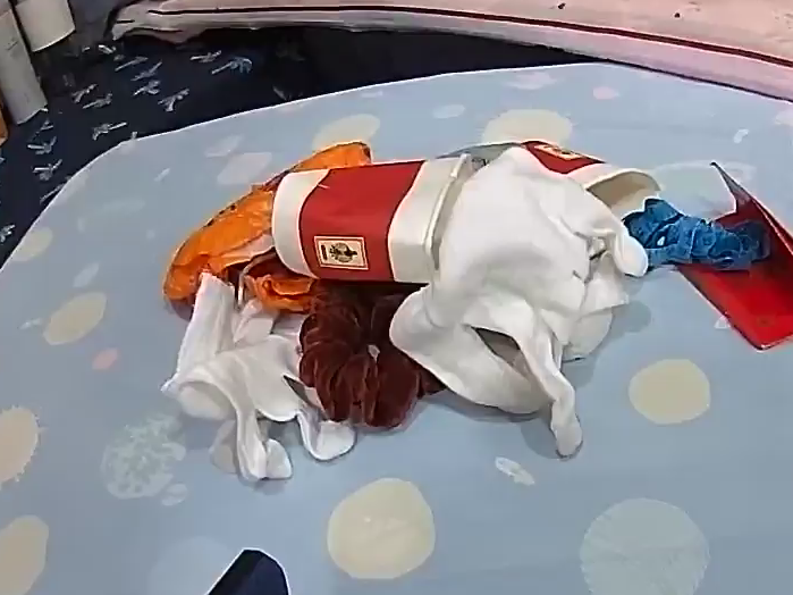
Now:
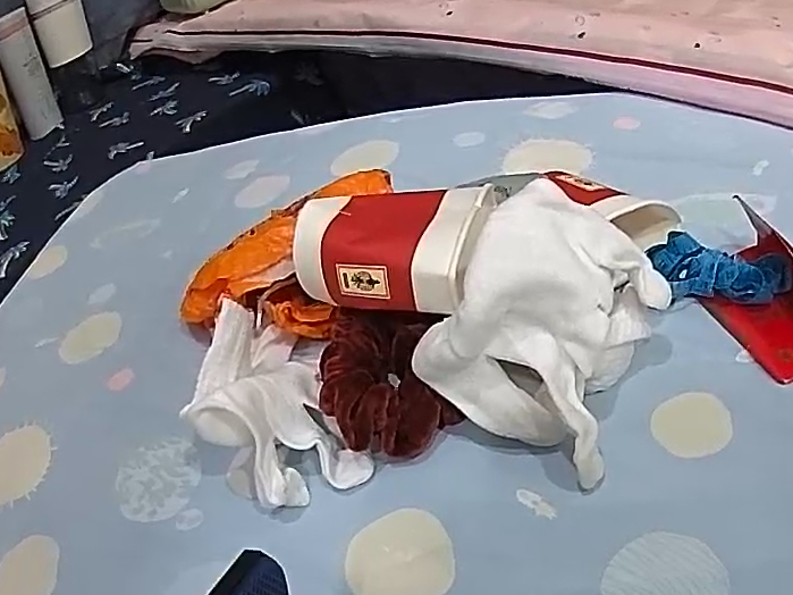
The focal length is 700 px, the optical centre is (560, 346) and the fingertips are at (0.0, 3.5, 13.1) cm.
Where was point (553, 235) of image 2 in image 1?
[528, 204]
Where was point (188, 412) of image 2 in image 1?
[171, 387]
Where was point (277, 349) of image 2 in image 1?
[258, 323]
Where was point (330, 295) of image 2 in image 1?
[310, 268]
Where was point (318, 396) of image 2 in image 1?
[298, 368]
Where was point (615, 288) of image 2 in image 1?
[591, 257]
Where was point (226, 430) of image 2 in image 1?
[208, 404]
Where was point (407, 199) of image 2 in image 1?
[384, 171]
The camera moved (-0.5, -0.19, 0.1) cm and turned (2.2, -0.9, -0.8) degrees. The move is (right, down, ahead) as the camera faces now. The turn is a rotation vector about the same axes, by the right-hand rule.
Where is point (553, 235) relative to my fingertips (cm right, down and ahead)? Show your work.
In image 1: (528, 204)
Lens distortion: too large to triangulate
Depth by eye ≈ 26.8 cm
Right of the camera = (x - centre x) * depth / focal length = (553 - 560) * 26.8 / 700 = -0.3 cm
Down from the camera = (y - centre y) * depth / focal length = (235 - 346) * 26.8 / 700 = -4.2 cm
Offset = (right, down, depth) - fingertips = (-0.3, -4.2, 26.8) - (0.0, 3.5, 13.1) = (-0.3, -7.7, 13.7) cm
Is that point where the fingertips would close? no
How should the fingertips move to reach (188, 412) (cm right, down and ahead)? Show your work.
In image 1: (171, 387)
Lens distortion: too large to triangulate
Depth by eye ≈ 24.9 cm
Right of the camera ≈ -14.7 cm
Down from the camera ≈ 2.6 cm
Offset = (right, down, depth) - fingertips = (-14.7, 2.6, 24.9) - (0.0, 3.5, 13.1) = (-14.7, -0.9, 11.8) cm
Is that point where the fingertips would close? no
